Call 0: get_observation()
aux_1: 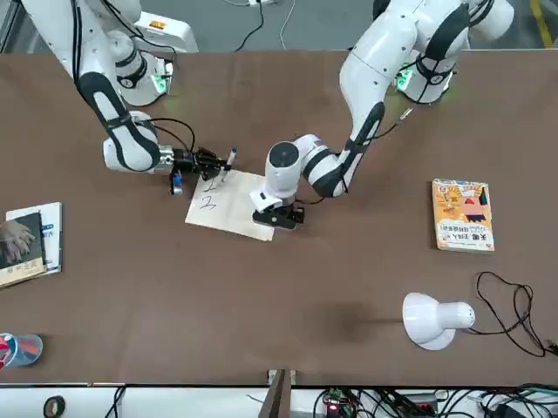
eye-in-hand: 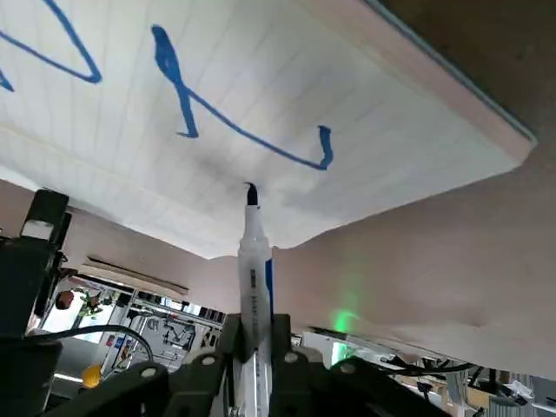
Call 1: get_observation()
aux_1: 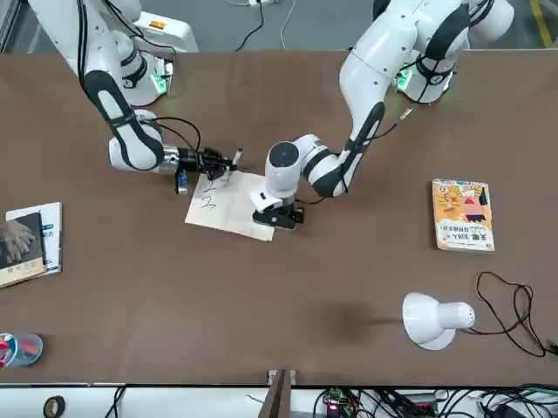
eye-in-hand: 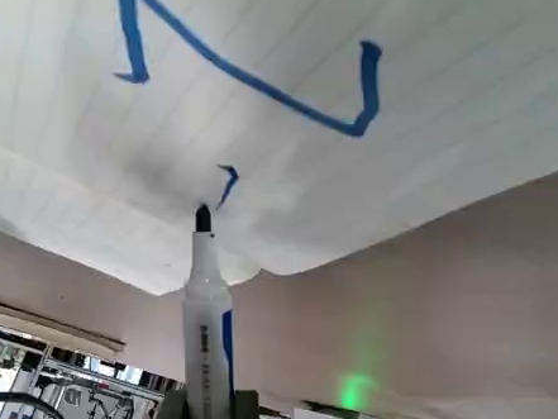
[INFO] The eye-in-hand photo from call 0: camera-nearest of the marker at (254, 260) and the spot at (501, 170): The spot at (501, 170).
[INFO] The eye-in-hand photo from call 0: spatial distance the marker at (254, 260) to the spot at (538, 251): 11.8 centimeters.
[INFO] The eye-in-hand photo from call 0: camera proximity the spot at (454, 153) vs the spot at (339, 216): The spot at (454, 153).
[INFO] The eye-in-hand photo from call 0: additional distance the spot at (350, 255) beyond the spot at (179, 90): 11.9 centimeters.
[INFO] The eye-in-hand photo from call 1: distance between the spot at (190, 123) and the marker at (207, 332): 5.6 centimeters.
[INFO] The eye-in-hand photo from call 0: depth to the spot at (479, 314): 26.4 centimeters.
